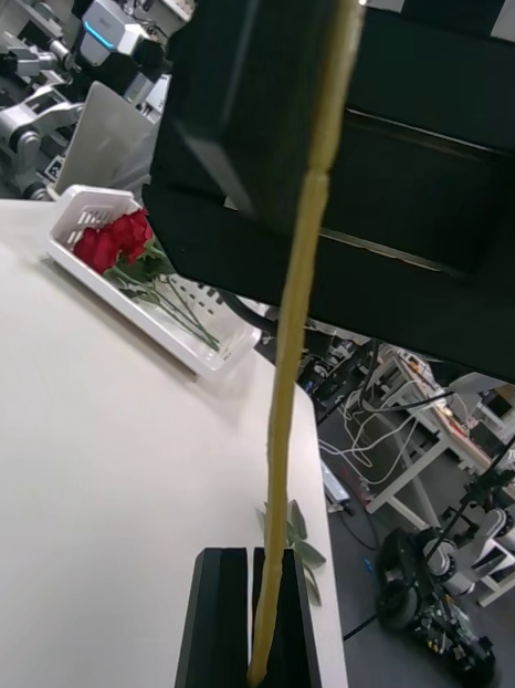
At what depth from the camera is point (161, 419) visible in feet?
1.78

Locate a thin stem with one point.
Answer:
(294,355)

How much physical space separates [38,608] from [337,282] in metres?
0.30

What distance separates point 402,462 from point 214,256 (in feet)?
13.41

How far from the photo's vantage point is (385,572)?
2.21m

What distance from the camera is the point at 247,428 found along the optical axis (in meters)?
0.69

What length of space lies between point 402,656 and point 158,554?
2.02m

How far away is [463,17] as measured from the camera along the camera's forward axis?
11.3 centimetres

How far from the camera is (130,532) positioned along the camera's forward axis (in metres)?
0.38

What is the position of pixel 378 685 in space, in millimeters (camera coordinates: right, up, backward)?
(461, -1301, -1636)

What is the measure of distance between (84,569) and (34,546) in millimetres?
40

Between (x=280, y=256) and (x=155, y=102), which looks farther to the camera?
(x=155, y=102)

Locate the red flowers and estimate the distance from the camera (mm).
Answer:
(114, 235), 702 mm

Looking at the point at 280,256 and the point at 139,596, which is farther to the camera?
the point at 139,596

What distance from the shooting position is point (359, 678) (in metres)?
1.60

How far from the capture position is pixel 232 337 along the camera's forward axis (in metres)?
0.86

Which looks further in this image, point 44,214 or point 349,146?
point 44,214

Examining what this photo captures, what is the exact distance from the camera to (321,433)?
3.30 m

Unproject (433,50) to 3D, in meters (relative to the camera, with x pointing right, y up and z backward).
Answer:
(0.034, 0.056, -0.083)
